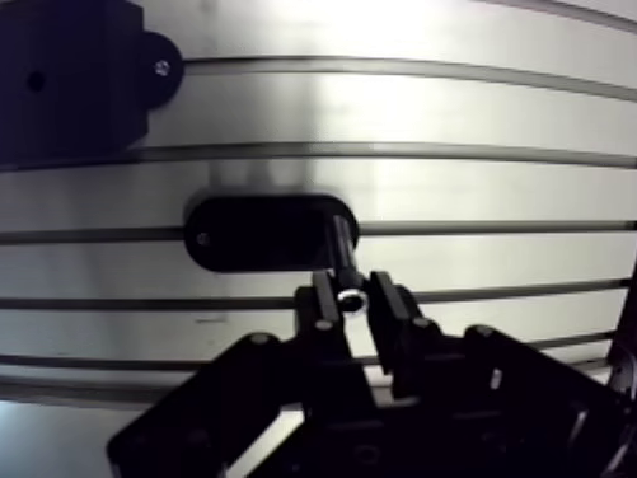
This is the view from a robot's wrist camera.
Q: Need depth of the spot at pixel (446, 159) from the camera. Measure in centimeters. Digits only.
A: 29
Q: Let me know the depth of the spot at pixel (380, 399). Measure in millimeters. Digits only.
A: 344
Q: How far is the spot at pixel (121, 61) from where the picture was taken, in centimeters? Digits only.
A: 20
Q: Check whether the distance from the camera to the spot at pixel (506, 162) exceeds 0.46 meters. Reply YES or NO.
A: NO.
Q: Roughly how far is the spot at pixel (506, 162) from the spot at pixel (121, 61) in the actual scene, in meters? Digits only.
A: 0.24
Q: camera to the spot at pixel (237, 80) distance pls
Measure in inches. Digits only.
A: 10
